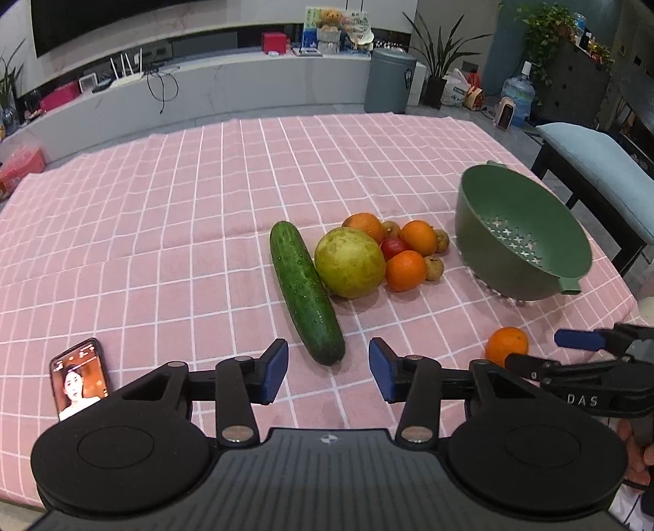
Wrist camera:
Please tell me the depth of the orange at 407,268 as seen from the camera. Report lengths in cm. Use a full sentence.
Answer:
Along the camera's viewing axis, the orange at 407,268 is 28.5cm out.
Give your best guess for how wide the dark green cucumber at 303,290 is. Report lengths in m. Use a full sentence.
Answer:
The physical width of the dark green cucumber at 303,290 comes out to 0.035m.
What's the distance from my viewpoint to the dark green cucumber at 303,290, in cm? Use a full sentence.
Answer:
The dark green cucumber at 303,290 has a depth from the camera of 25.7cm.
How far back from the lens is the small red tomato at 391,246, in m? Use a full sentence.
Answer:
In camera coordinates, the small red tomato at 391,246 has a depth of 0.321m.
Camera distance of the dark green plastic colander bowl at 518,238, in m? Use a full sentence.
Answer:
From the lens, the dark green plastic colander bowl at 518,238 is about 0.386m away.
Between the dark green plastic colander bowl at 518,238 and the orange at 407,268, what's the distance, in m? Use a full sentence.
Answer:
The distance separating the dark green plastic colander bowl at 518,238 and the orange at 407,268 is roughly 0.235m.
